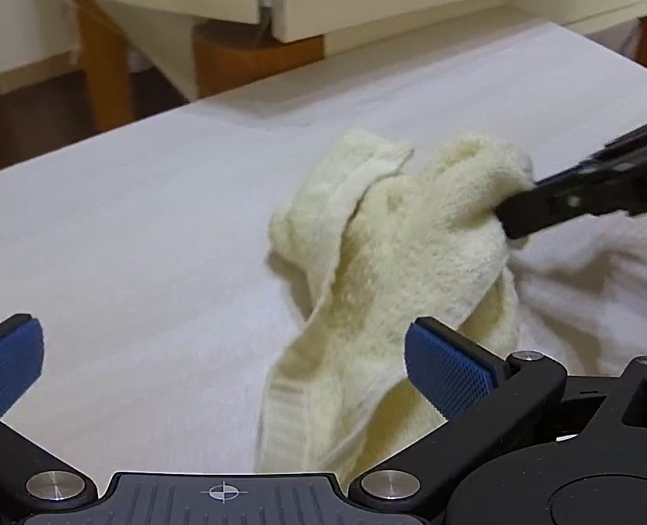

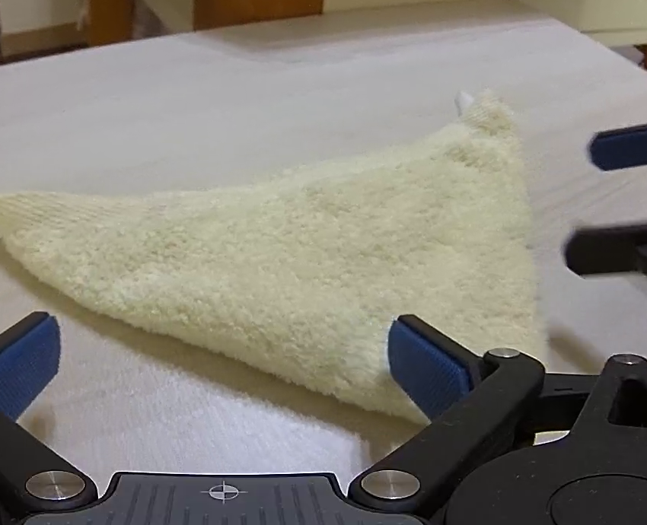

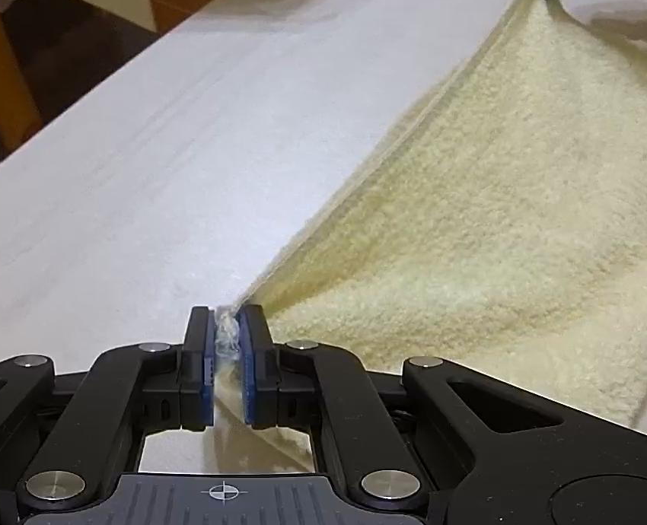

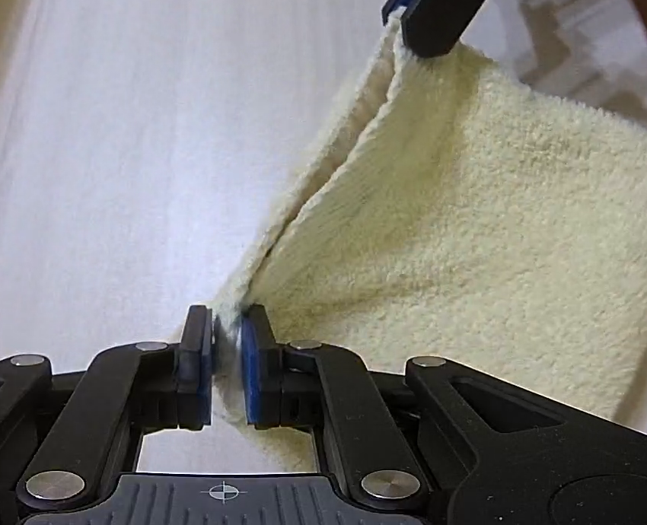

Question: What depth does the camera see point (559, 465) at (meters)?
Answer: Its depth is about 0.068 metres.

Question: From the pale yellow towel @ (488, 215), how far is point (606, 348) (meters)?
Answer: 0.060 metres or so.

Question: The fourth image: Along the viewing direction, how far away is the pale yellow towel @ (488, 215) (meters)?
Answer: The camera is 0.185 metres from the pale yellow towel @ (488, 215).

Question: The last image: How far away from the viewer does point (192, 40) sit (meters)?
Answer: The camera is 0.261 metres from point (192, 40).

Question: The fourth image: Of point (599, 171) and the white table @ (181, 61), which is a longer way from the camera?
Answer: The white table @ (181, 61), by depth.

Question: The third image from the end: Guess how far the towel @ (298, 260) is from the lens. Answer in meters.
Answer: It's about 0.195 metres away.

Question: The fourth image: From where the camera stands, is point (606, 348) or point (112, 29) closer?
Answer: Point (606, 348) is closer.

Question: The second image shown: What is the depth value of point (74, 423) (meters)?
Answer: 0.158 metres.

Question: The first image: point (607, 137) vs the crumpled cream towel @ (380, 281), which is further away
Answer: point (607, 137)

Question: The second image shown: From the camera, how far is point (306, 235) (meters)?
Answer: Close to 0.205 metres.

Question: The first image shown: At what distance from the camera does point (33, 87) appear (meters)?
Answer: Estimated at 1.696 metres.

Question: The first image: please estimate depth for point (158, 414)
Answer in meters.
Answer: 0.217 metres or so.

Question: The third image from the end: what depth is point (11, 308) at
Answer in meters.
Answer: About 0.184 metres.

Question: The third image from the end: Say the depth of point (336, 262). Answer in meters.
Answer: It's 0.197 metres away.

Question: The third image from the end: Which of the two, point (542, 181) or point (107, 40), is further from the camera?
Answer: point (107, 40)

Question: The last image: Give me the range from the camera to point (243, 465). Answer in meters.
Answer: 0.193 metres or so.

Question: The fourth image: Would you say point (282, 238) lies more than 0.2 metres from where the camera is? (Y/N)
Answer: N

